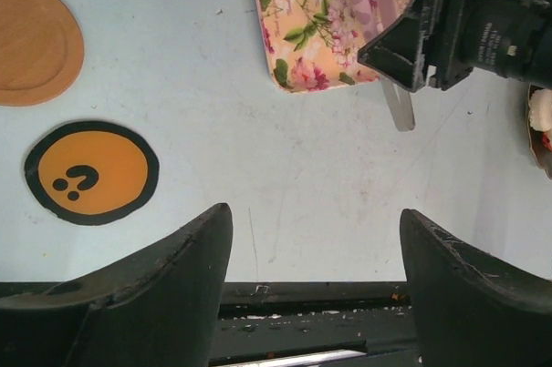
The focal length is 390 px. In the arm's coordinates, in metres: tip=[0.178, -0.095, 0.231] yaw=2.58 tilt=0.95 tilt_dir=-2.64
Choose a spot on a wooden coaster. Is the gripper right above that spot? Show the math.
Wooden coaster: at (3, 35)
Spot straight below the gripper: (166, 170)
Offset right in the picture ≈ -0.105 m
Offset up in the picture ≈ 0.098 m
Picture right, in the arm's axes = (cos(yaw), sin(yaw)) = (cos(2.58), sin(2.58)) = (-0.846, 0.533)
Picture up, in the arm's axes = (-sin(yaw), cos(yaw)) = (-0.533, -0.846)
Move = offset right × picture right + offset up × picture up = -0.105 × (-0.846, 0.533) + 0.098 × (-0.533, -0.846) = (0.037, -0.139) m
Goal = tip + move = (0.178, -0.095) + (0.037, -0.139) = (0.215, -0.234) m
Distance to move = √(0.037² + (-0.139)²) = 0.144 m
Lined up (within 0.02 m)? 0.144 ≥ 0.02, so no
